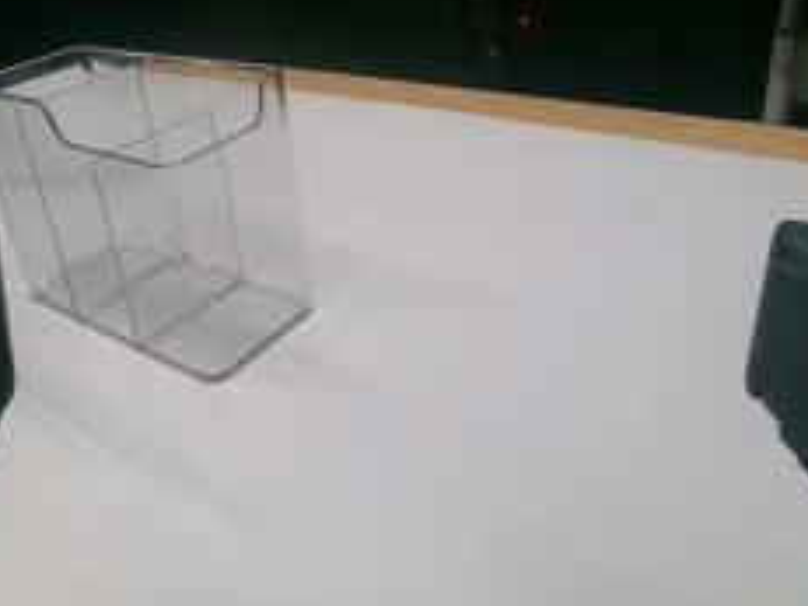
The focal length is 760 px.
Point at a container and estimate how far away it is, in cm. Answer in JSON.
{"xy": [103, 117], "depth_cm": 31.5}
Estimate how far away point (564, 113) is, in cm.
53.1
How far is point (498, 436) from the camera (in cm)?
23.9
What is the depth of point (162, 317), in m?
0.278
